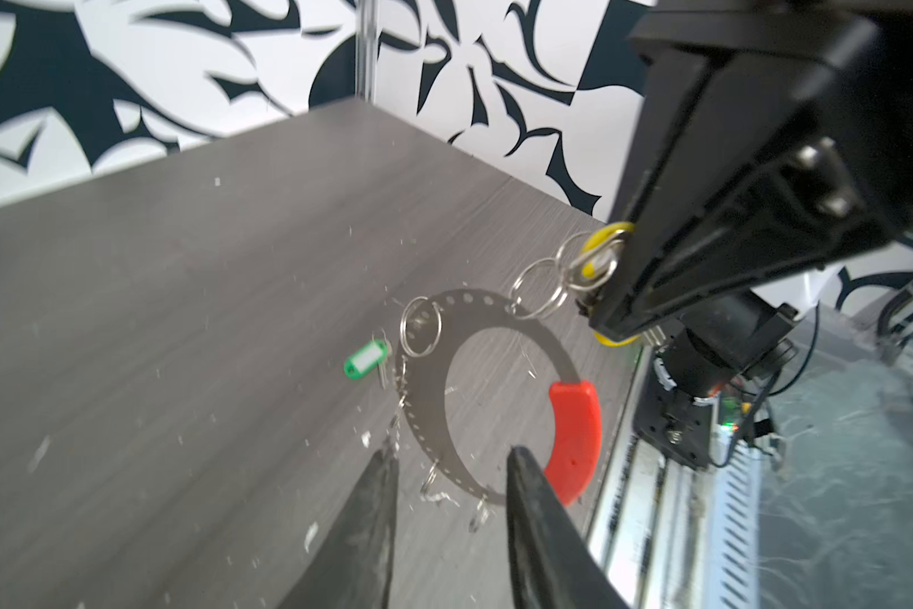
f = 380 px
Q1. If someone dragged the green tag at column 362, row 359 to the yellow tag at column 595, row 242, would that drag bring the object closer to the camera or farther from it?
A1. closer

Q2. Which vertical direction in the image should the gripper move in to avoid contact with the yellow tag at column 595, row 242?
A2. down

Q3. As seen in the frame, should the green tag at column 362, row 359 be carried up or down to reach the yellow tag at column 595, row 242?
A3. up

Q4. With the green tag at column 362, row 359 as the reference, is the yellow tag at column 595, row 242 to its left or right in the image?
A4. right

